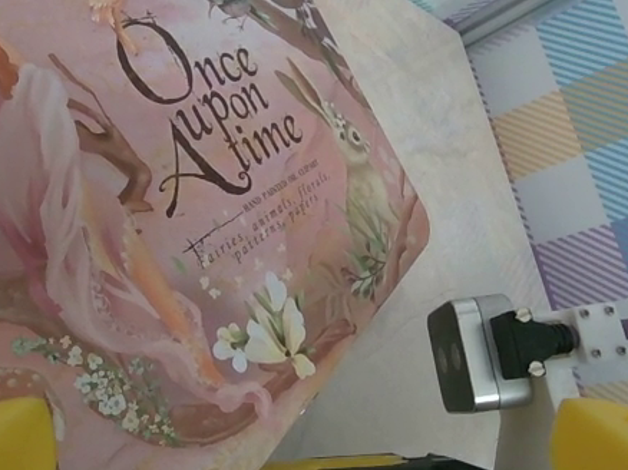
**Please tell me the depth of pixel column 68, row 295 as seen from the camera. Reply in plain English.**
The distance from the camera to pixel column 68, row 295 is 4.7 inches.

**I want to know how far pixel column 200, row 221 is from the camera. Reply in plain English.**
The distance between the lens and pixel column 200, row 221 is 6.1 inches.

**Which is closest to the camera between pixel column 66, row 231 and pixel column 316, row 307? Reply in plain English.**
From the camera's viewpoint, the closer of pixel column 66, row 231 and pixel column 316, row 307 is pixel column 66, row 231.

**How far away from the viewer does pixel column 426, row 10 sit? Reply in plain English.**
Pixel column 426, row 10 appears at a camera distance of 27.1 inches.

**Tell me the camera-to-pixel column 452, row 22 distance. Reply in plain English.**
The camera sees pixel column 452, row 22 at a depth of 28.1 inches.

